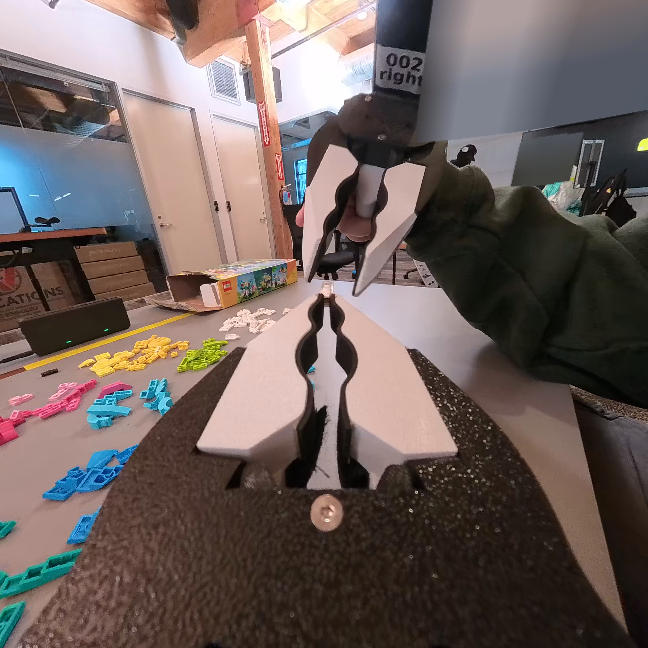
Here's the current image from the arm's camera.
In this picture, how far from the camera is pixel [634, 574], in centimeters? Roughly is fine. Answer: 13 cm.
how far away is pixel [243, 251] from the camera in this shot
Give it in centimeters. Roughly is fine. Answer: 490 cm.
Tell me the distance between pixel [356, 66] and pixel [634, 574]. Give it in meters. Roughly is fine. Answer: 5.57 m.
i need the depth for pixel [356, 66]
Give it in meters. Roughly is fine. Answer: 4.04 m.
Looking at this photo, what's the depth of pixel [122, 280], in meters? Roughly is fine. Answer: 3.45 m.
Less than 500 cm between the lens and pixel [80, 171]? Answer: Yes.
